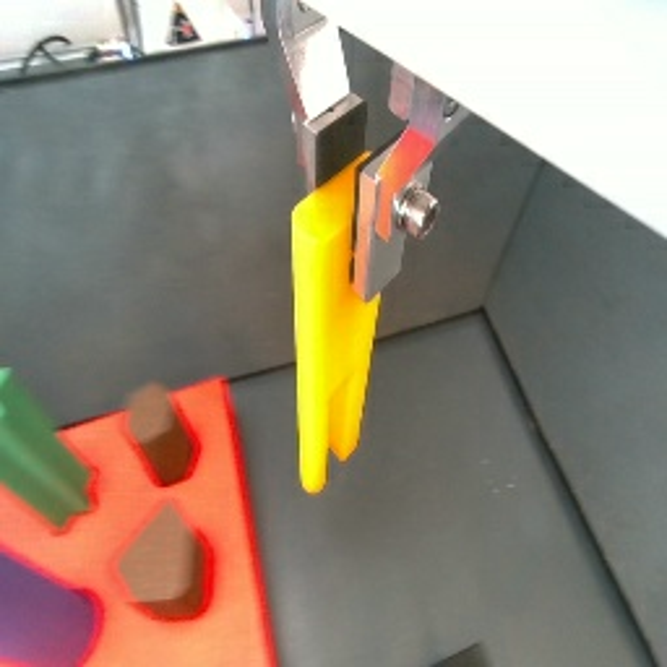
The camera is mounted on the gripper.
[request] How far are the spot at (618, 564) and the spot at (376, 102) from each other in centimeters? A rough figure will do.
[reply] About 33 cm apart.
[request] How far into the scene is the spot at (574, 446), counting from the camera in centimeters? A rough figure will do.
[reply] About 33 cm.
[request] distance camera the spot at (110, 480)
Answer in centimeters. A rough figure will do.
[reply] It's 29 cm away.
